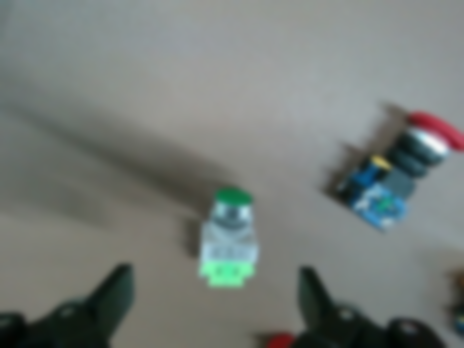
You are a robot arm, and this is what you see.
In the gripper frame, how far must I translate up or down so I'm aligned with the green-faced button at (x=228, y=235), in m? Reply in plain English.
In the wrist view, the vertical jog that puts the tool tip in line with the green-faced button at (x=228, y=235) is 0.023 meters up.
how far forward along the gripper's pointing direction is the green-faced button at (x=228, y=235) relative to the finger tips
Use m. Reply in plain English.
Depth-wise, along the approach, the green-faced button at (x=228, y=235) lies in front of the fingers by 0.018 meters.
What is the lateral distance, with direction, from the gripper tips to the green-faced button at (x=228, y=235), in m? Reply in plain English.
Laterally, the green-faced button at (x=228, y=235) lies away from the gripper tips by 0.007 meters to the right.
